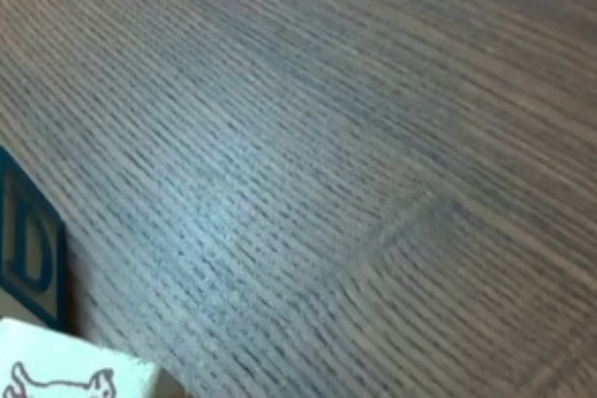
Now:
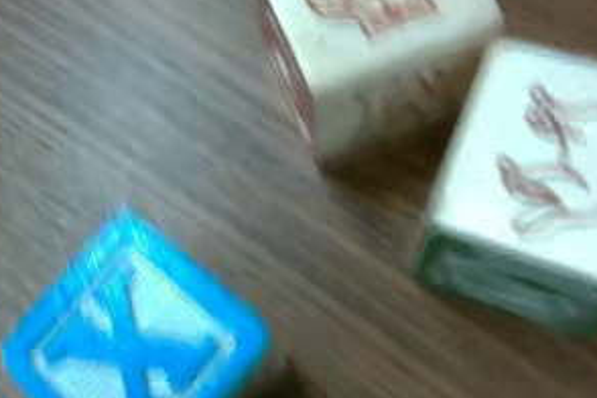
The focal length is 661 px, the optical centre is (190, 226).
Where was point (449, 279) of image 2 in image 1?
out of view
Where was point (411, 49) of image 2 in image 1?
out of view
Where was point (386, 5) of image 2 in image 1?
out of view
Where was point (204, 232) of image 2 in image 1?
out of view
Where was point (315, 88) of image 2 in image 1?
out of view
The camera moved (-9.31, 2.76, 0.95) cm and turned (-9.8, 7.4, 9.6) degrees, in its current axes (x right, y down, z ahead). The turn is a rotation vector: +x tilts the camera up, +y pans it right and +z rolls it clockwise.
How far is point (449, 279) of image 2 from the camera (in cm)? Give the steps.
In image 1: out of view, so can't triangulate
Depth by eye ≈ 10.9 cm
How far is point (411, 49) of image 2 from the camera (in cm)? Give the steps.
In image 1: out of view, so can't triangulate
Depth by eye ≈ 9.8 cm
